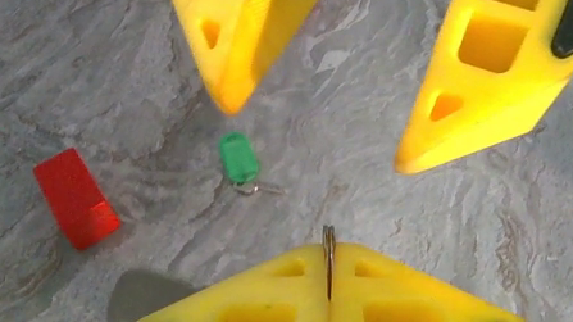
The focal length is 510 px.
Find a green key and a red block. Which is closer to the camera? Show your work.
Green key: pixel (237, 158), depth ≈ 36.1 cm
Red block: pixel (76, 198), depth ≈ 31.3 cm
Comparison: 31.3 < 36.1
Closer to the camera: red block
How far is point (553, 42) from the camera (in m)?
0.09
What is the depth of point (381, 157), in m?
0.36
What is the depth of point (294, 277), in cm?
7.8
